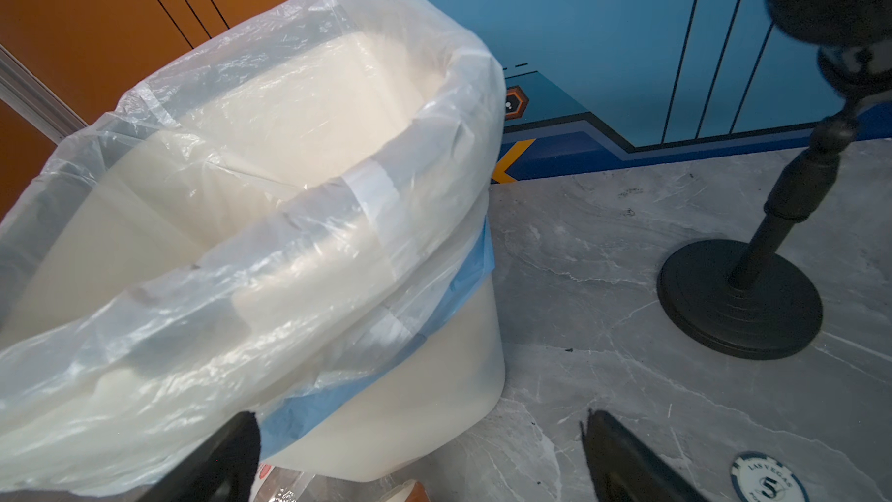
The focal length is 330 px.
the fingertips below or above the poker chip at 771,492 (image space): above
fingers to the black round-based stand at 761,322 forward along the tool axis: 15.8 cm
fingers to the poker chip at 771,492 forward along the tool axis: 6.8 cm
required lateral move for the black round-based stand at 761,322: right
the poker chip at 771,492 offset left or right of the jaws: right 24.8 cm
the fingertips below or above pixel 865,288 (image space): below
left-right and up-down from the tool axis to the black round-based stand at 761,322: right 29.5 cm, then down 10.0 cm
